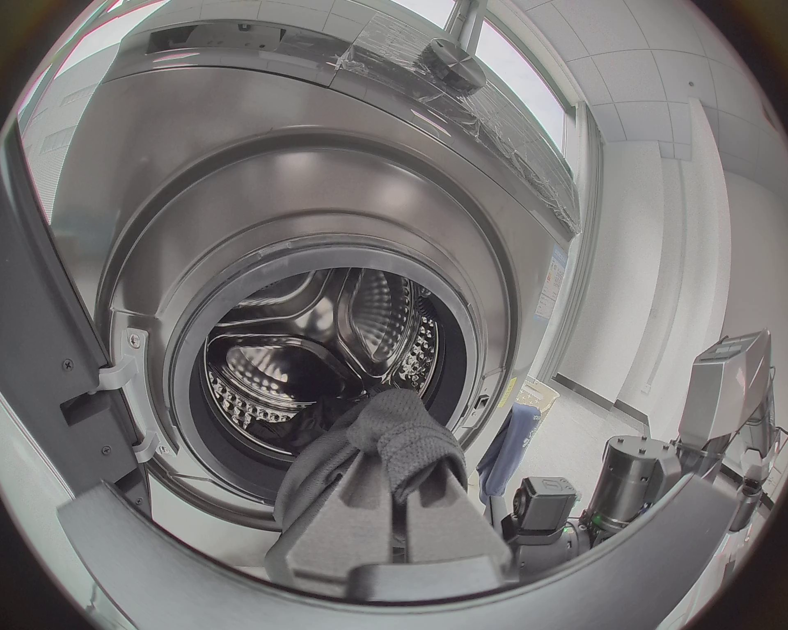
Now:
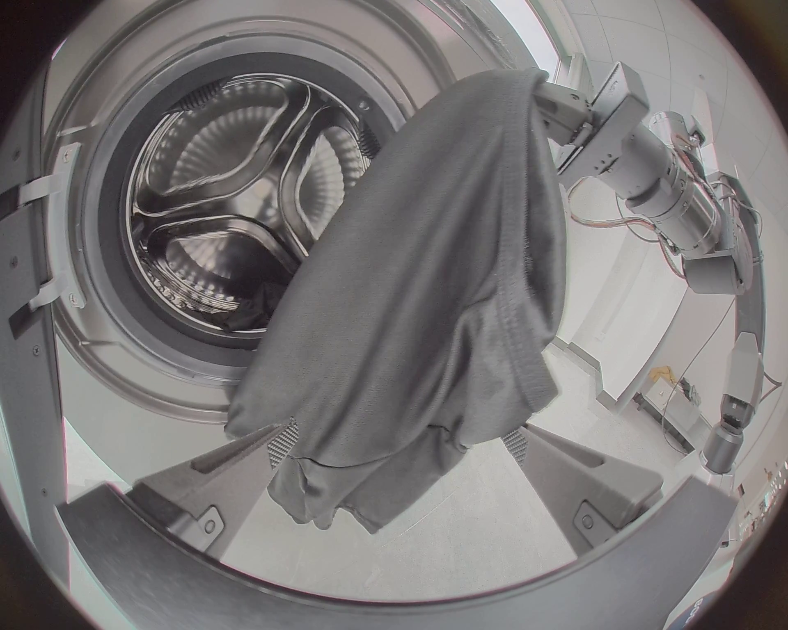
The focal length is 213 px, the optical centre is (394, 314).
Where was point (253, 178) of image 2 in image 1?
[308, 300]
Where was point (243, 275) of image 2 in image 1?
[299, 379]
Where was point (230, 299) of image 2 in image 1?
[287, 397]
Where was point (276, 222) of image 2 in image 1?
[328, 335]
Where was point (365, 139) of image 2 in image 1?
[420, 302]
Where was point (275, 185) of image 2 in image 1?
[328, 306]
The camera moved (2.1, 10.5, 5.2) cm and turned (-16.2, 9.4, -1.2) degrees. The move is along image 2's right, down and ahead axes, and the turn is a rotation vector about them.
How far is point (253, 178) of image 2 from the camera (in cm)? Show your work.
Match in image 1: (308, 300)
Lens distortion: too large to triangulate
Depth ≈ 29.8 cm
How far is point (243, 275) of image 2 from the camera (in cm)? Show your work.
Match in image 1: (299, 379)
Lens distortion: too large to triangulate
Depth ≈ 40.5 cm
